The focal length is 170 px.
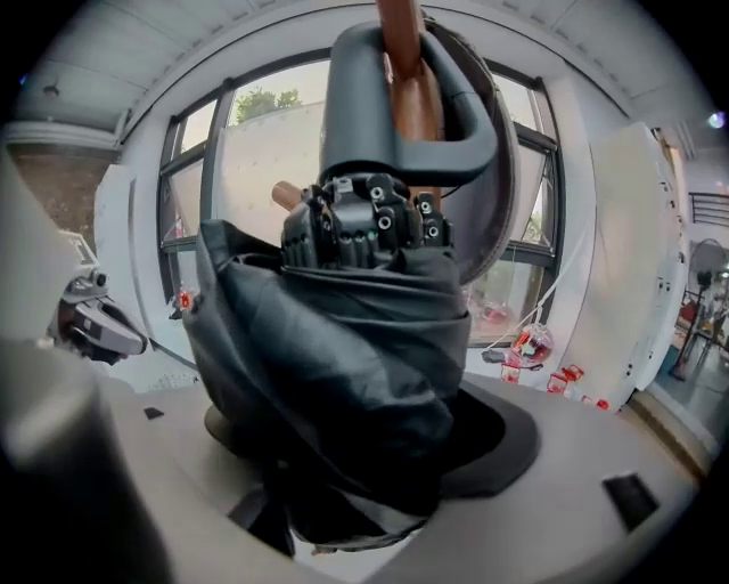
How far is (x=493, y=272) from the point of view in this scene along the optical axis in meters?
1.173

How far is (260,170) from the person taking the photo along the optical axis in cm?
95.9

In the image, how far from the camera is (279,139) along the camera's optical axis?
0.891 meters

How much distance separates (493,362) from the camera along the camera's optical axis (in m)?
0.891

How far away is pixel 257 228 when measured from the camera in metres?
1.070

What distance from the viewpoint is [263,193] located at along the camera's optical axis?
1000 millimetres

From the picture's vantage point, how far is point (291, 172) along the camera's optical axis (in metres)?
0.947

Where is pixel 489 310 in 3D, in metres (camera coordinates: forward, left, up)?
(1.231, -1.021, -0.186)

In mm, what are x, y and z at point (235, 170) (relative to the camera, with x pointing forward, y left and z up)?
(972, 988, 896)

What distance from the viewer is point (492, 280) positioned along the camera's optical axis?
119.8 centimetres

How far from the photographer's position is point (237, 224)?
3.546 ft

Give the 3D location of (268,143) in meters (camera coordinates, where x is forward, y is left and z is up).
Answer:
(0.901, 0.681, 1.021)
